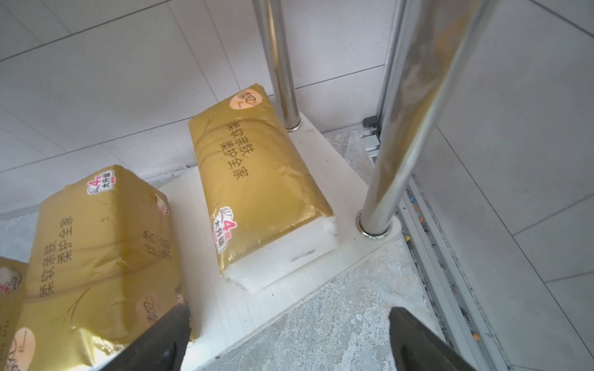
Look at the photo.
The depth gap between pixel (402, 326) and the farther pixel (384, 276) is 15 centimeters.
Looking through the camera, pixel (490, 282) is about 22 centimeters away.
A string stretched from pixel (179, 239) to pixel (402, 326) would measure 22 centimeters.
Straight-line distance, pixel (95, 75) to pixel (382, 260): 41 centimeters.
The distance between the lens and pixel (95, 75) is 26 centimeters.
Pixel (179, 239) lies at roughly 23 centimeters from the camera.
As far as I can tell, pixel (382, 260) is 24 centimeters from the camera.
